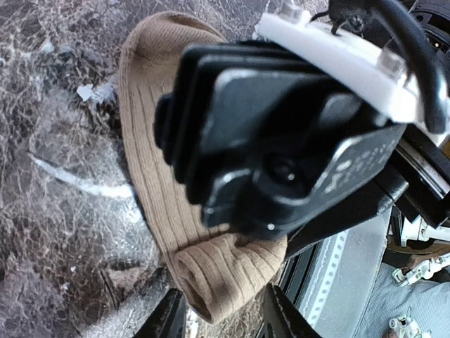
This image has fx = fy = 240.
wrist camera vertical offset from the gripper axis to the tan ribbed knit sock
I need it in millimeters. Use signs: + is up. 5
Report the distance the tan ribbed knit sock lies ahead of the fingertips along the gripper's heading. I need it in millimeters. 13
lateral offset of the tan ribbed knit sock from the gripper fingers (millimeters)? Positive means right. -2
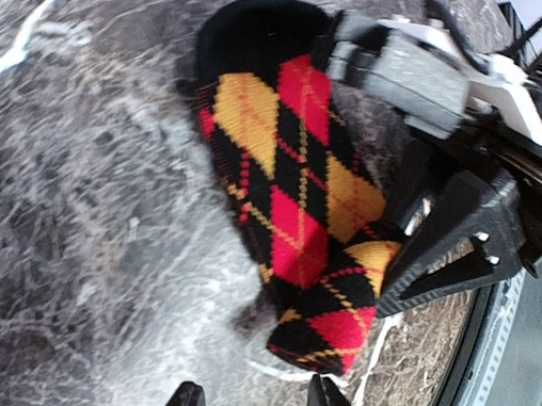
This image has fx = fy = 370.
wrist camera vertical offset from the gripper axis to the argyle sock
I need it in millimeters. Positive means up. 20
Report the distance the argyle sock lies ahead of the fingertips along the gripper's heading. I need it in millimeters. 84
lateral offset of the argyle sock from the gripper fingers (millimeters)? Count right as positive. 24
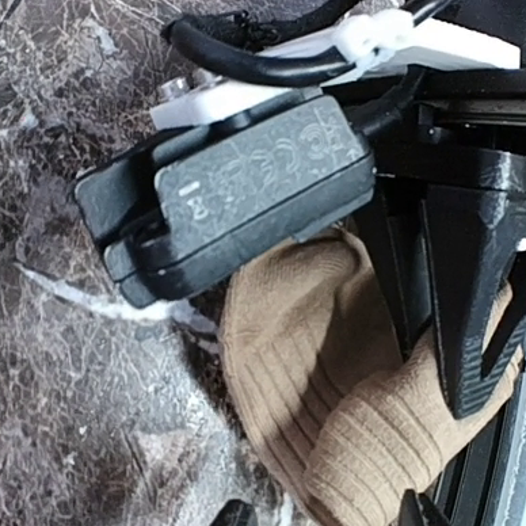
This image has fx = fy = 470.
Report the distance the tan-brown ribbed fabric sock at x=354, y=427 lies ahead of the fingertips along the gripper's heading. I need it in millimeters. 37
lateral offset of the tan-brown ribbed fabric sock at x=354, y=427 from the gripper fingers (millimeters)? Use signs: + is right. 8
